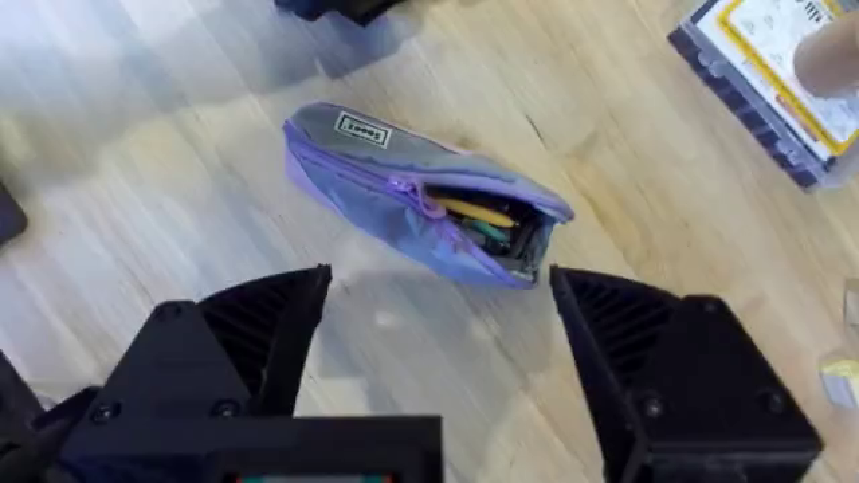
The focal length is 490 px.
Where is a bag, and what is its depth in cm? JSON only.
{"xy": [401, 188], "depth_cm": 31.7}
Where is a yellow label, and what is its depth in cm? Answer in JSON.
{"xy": [777, 67], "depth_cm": 41.4}
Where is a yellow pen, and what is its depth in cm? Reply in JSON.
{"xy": [473, 212], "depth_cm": 36.4}
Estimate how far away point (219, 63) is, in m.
0.401
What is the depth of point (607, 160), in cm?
43.3
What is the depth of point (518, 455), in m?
0.415
